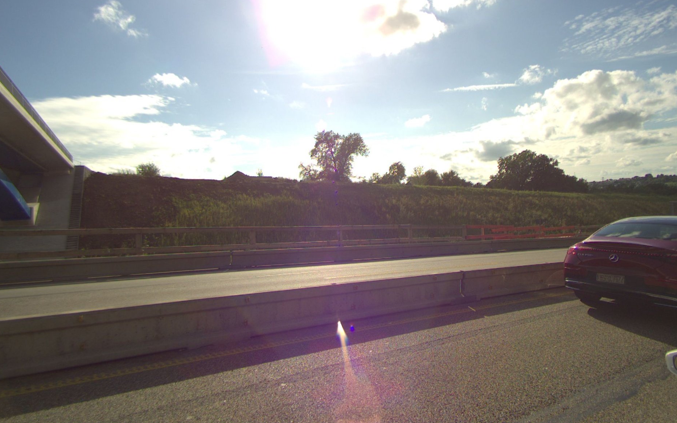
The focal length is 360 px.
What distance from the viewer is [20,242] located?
101 feet

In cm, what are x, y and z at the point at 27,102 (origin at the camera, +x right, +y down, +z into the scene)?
(-2086, -699, 2384)

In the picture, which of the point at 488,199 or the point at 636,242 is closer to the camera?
the point at 636,242

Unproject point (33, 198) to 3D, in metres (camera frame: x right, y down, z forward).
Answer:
(-30.42, -1.29, 35.56)

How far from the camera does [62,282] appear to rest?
8.15 m

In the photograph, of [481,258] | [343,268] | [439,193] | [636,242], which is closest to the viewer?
[636,242]

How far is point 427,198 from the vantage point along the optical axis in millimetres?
62738

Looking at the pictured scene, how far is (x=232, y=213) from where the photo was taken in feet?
140

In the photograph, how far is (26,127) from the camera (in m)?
24.5

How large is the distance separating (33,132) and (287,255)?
2600 cm

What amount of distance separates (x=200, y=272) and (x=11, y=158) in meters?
34.7

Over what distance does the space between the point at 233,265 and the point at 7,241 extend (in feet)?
104

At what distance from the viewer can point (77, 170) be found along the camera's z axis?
41.6 metres

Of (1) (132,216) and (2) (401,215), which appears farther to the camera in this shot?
(2) (401,215)

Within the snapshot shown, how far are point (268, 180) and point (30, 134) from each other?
29.2 meters

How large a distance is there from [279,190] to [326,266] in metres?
42.2

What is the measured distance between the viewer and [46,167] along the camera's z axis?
39544 mm

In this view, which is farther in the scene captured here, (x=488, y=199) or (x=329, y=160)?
(x=329, y=160)

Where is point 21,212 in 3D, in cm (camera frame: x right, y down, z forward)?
(-2864, 8, 3213)

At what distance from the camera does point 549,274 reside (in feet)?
17.3

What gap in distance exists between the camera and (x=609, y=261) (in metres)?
4.72

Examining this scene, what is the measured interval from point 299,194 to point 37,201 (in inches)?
1158

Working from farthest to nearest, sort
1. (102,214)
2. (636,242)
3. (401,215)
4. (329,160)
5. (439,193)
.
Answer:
(329,160) → (439,193) → (401,215) → (102,214) → (636,242)
